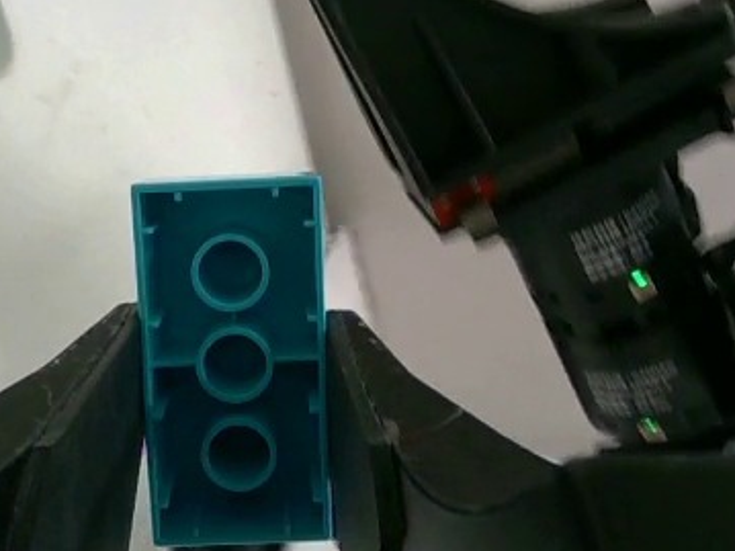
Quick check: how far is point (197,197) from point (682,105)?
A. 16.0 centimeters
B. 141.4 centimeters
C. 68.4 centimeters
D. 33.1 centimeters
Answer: A
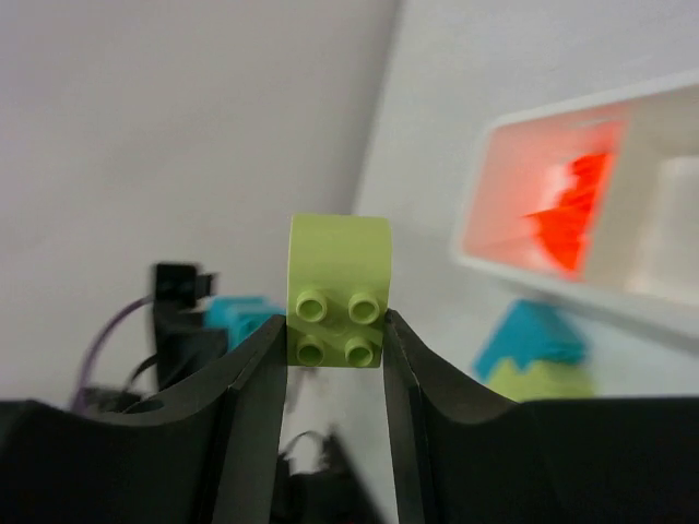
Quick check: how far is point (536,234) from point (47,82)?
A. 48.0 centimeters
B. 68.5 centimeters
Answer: B
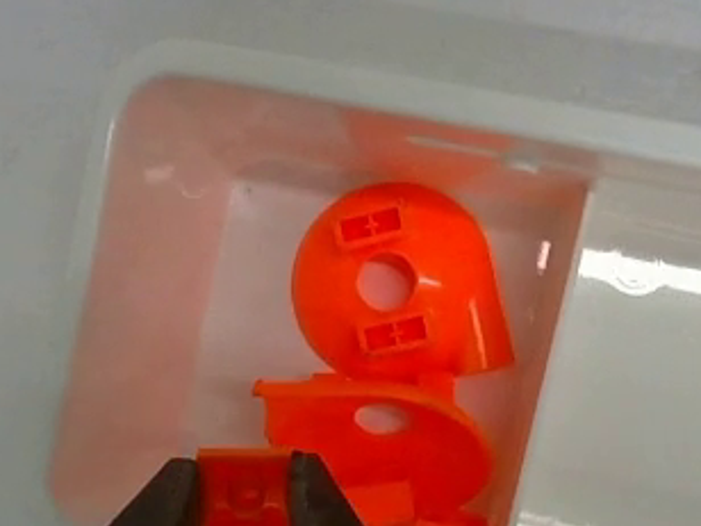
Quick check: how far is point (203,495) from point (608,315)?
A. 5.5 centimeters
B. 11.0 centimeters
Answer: B
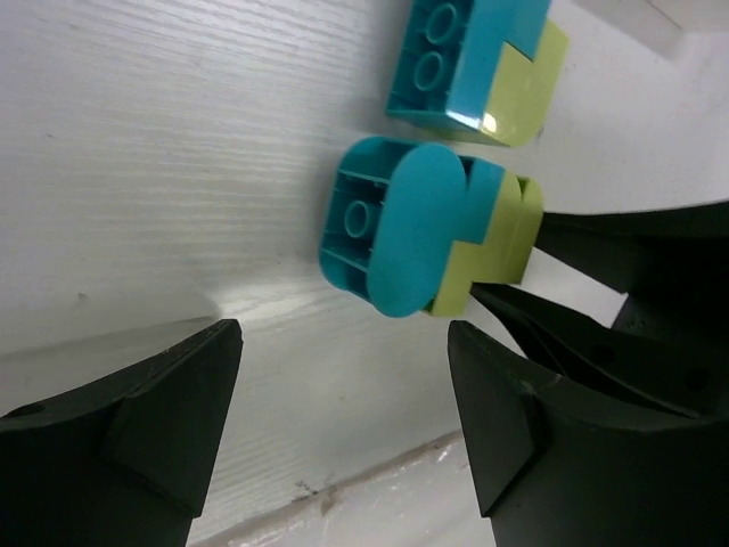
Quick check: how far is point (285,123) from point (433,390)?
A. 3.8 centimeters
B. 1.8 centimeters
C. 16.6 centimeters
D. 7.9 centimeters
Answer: C
